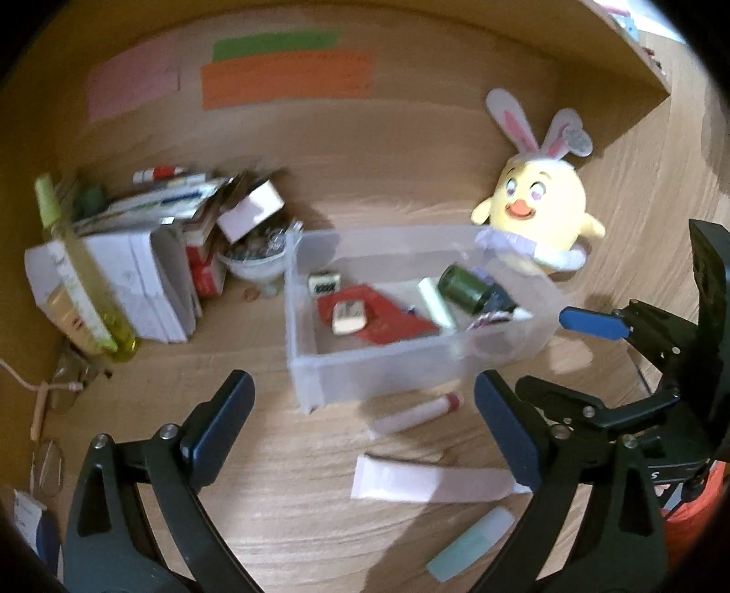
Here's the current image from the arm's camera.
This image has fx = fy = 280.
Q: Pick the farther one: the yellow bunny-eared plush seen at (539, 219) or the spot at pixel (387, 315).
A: The yellow bunny-eared plush seen at (539, 219)
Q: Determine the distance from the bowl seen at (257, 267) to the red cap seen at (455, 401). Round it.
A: 24 centimeters
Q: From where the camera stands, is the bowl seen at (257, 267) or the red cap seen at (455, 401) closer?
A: The red cap
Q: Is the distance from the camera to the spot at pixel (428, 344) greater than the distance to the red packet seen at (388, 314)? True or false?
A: False
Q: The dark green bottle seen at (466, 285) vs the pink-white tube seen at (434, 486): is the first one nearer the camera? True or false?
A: False
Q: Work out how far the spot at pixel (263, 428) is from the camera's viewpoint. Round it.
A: 20 centimeters
